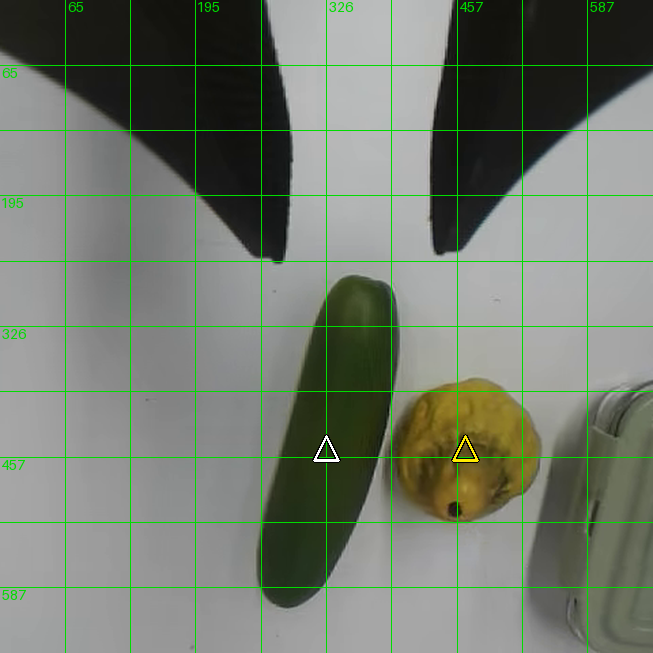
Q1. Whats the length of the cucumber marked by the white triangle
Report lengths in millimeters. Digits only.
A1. 172

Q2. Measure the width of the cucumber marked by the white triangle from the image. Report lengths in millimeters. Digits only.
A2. 47

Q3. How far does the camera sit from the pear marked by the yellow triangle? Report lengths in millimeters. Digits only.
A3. 295

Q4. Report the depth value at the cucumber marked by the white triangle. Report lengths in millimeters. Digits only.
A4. 316

